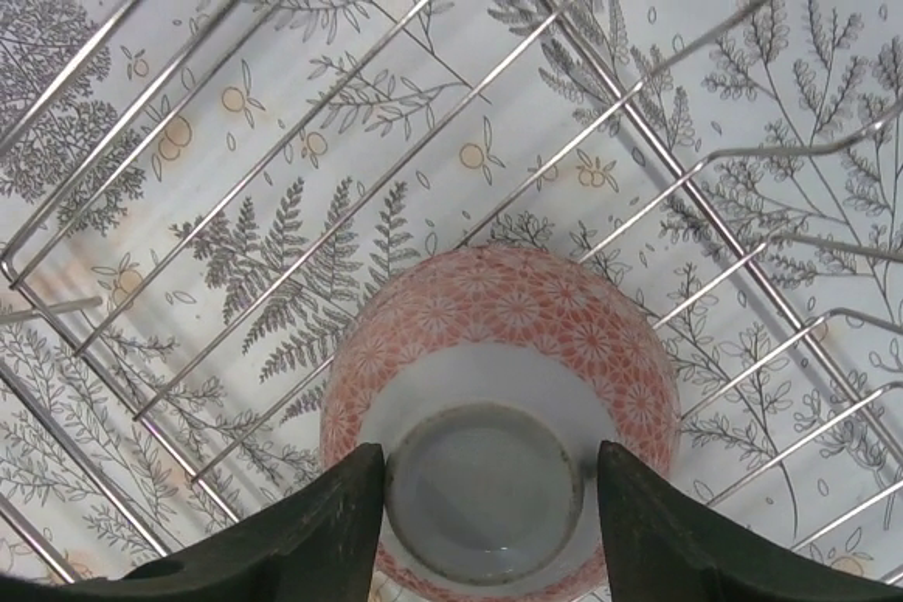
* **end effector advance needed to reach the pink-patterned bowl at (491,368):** 13 millimetres.
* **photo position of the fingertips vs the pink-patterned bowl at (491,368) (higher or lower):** Lower.
